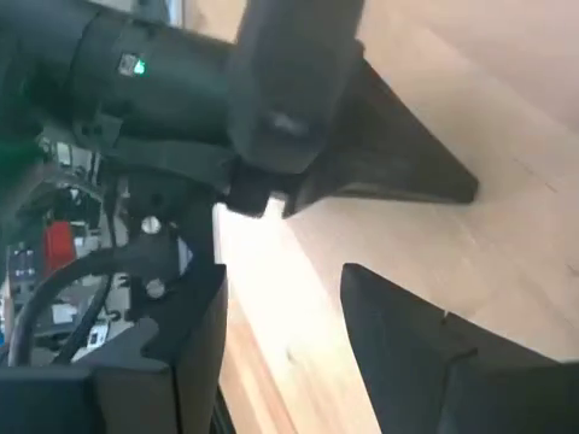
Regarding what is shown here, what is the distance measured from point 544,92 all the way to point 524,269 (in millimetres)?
64

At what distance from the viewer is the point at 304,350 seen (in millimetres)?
254

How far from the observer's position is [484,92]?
6.38 inches

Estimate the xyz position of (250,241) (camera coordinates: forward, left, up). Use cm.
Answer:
(30.5, 3.1, -1.9)

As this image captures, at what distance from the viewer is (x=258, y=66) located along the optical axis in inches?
3.12

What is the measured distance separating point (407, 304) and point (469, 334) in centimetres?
1.4

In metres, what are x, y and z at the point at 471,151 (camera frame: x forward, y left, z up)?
(0.166, -0.074, 0.027)

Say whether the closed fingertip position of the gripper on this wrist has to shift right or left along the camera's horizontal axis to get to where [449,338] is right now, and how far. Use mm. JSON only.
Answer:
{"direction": "right", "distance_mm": 25}

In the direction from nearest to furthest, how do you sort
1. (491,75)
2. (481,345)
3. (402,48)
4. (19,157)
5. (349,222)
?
(481,345) < (19,157) < (491,75) < (402,48) < (349,222)

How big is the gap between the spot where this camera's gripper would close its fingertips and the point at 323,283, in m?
0.132

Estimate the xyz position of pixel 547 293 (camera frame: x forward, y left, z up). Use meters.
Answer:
(0.145, -0.090, -0.027)

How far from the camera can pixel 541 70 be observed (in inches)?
5.75

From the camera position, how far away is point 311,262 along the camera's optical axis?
0.814ft

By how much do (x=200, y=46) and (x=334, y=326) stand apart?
16.9cm

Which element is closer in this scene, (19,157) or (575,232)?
(19,157)

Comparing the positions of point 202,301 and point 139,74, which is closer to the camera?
point 202,301

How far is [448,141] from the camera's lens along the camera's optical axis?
174mm

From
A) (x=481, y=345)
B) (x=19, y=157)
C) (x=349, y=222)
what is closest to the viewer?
(x=481, y=345)

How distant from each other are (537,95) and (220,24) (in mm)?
274

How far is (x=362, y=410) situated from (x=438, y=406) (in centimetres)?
16.7

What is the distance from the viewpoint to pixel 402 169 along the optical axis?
0.481 ft

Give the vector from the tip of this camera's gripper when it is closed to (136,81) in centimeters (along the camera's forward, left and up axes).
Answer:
(0.8, 4.9, 6.1)

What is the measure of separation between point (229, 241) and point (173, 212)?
0.682 ft

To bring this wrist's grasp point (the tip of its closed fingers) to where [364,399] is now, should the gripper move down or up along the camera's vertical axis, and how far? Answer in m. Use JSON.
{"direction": "down", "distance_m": 0.079}

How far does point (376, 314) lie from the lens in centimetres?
8.6

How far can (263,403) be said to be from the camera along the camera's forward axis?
294mm

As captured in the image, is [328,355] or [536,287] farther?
[328,355]
